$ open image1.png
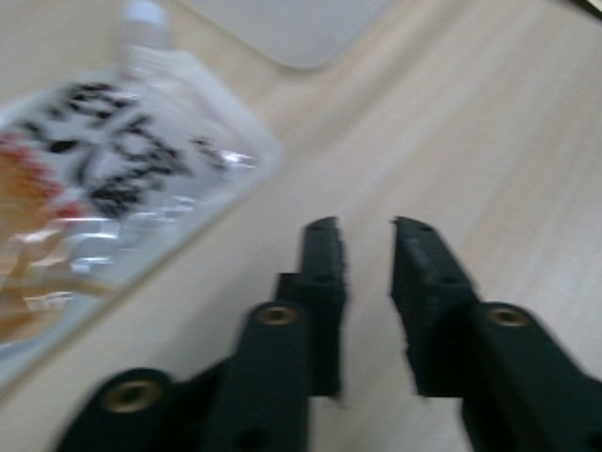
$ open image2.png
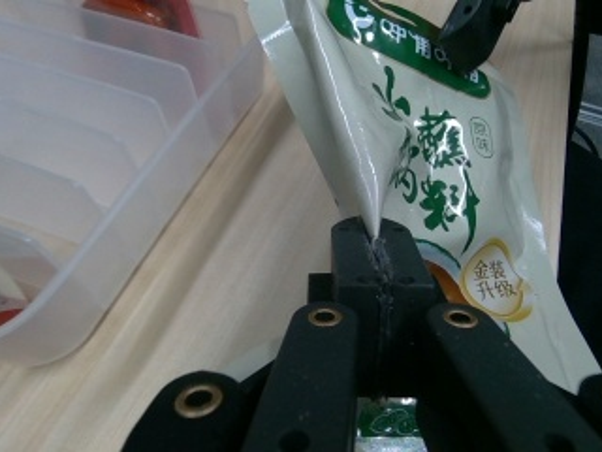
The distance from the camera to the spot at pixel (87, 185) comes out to 8.2 inches.
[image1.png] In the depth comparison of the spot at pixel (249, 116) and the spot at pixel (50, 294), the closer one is the spot at pixel (50, 294).
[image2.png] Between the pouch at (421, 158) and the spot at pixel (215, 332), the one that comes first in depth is the pouch at (421, 158).
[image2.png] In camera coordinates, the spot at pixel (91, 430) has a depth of 6.7 inches.
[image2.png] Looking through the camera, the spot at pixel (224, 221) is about 8.9 inches away.
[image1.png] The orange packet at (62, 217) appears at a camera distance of 5.7 inches.
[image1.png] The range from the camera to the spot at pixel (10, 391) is 5.4 inches.
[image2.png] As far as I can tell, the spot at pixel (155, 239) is 8.4 inches from the camera.
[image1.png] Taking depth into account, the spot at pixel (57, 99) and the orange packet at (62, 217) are 1.9 inches apart.
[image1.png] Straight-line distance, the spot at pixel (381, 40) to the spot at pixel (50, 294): 6.8 inches.
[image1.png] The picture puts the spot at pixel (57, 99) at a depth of 6.3 inches.
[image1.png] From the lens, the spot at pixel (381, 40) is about 7.6 inches away.
